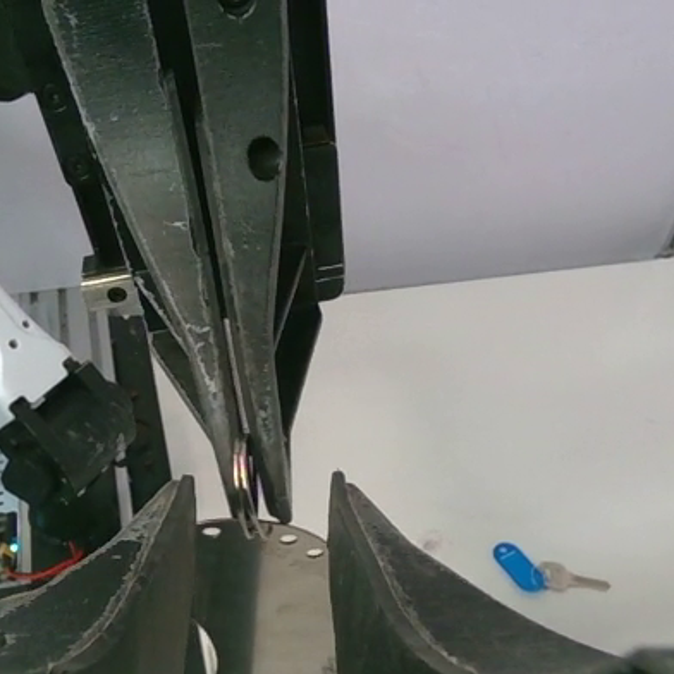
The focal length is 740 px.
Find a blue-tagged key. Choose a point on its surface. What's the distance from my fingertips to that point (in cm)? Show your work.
Where the fingertips would meet: at (259, 497), depth: about 14.9 cm
Blue-tagged key: at (516, 566), depth: about 57.3 cm
Forward = object depth - fingertip depth = 57.3 - 14.9 = 42.4 cm
Right of the fingertips: about 19.4 cm
Down from the fingertips: about 10.2 cm
Straight-line distance = sqrt(forward^2 + right^2 + down^2) = sqrt(42.4^2 + 19.4^2 + 10.2^2) = 47.7 cm
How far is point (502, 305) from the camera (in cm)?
81.1
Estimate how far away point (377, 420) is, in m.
0.687
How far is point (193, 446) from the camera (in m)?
0.661
